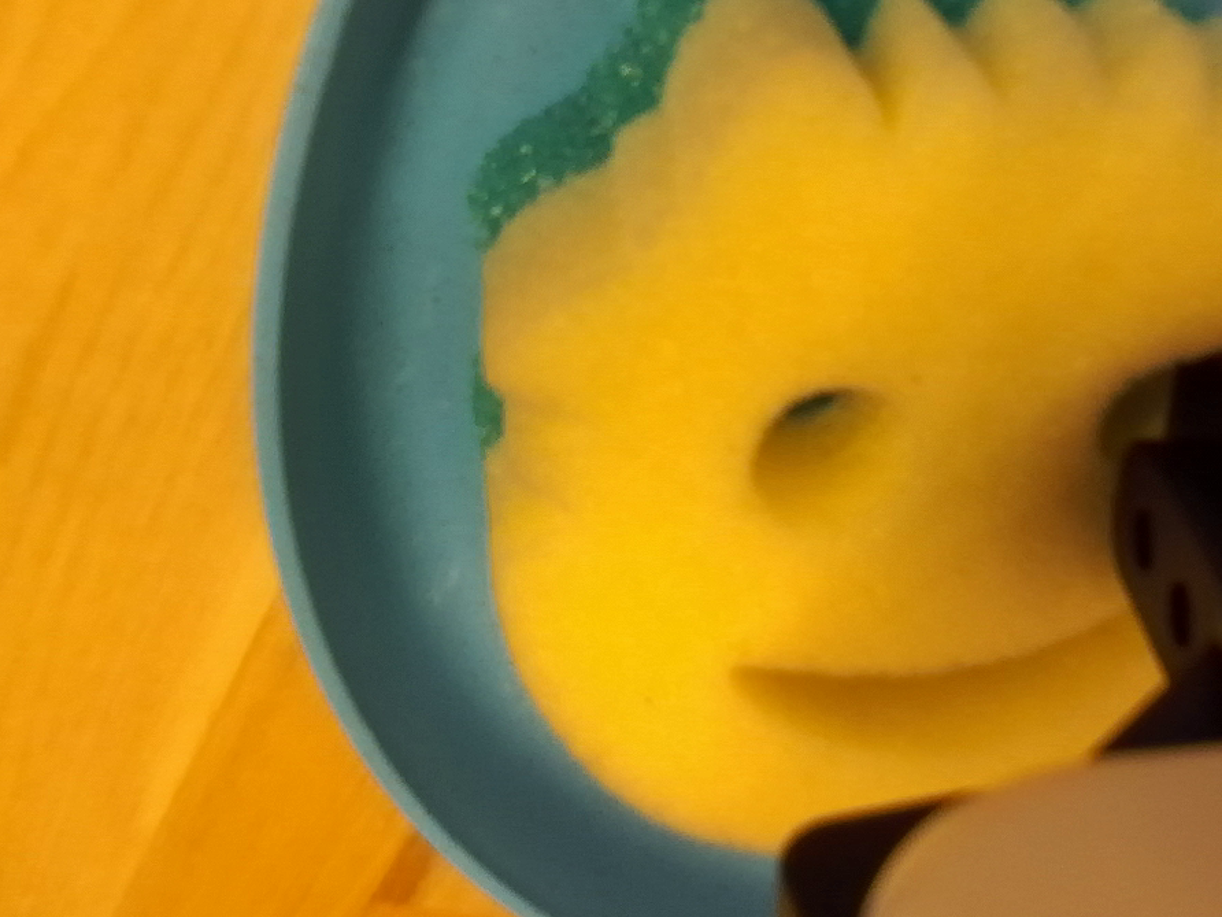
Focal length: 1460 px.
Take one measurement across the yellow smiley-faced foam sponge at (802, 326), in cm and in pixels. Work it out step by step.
Physical size ≈ 7.5 cm
Edges: (512, 136), (1108, 528)
Size in the image = sqrt((1108 - 512)^2 + (528 - 136)^2) = 713 px
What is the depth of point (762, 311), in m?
0.133
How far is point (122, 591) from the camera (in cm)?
18.4
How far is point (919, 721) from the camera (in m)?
0.167
